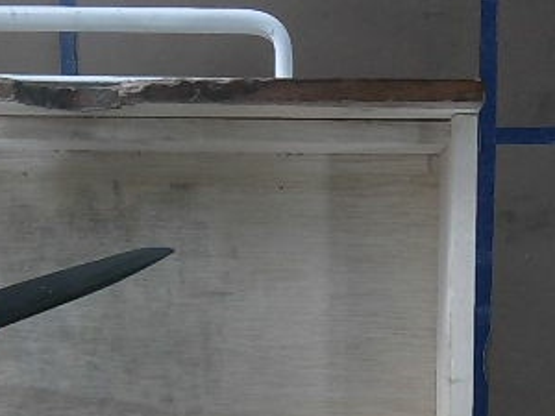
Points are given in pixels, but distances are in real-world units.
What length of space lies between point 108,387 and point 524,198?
0.256 m

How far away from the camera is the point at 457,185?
34.0 centimetres

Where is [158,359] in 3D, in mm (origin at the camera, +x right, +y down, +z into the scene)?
(-54, 69, 389)

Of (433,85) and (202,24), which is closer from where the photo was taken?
(433,85)

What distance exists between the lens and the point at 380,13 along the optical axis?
1.616ft

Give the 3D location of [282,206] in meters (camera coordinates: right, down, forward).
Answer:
(0.002, -0.001, 0.388)

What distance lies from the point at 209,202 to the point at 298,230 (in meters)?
0.042

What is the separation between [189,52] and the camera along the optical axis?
50.3 cm

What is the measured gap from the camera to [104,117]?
35.8 centimetres

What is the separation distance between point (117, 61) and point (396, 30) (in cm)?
16.0

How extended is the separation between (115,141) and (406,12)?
0.208 m

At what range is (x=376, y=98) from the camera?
32.4cm

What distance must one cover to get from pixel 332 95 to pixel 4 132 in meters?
0.137

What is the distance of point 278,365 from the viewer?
38.5 centimetres

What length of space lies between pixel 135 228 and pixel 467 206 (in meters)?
0.150

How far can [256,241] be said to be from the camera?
388 mm

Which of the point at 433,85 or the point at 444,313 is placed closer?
the point at 433,85

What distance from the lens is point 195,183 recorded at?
0.392 meters

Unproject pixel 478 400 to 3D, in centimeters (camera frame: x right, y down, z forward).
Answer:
(11.9, 11.4, 49.9)

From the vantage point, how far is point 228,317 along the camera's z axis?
38.7 centimetres

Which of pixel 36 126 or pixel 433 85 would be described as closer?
pixel 433 85
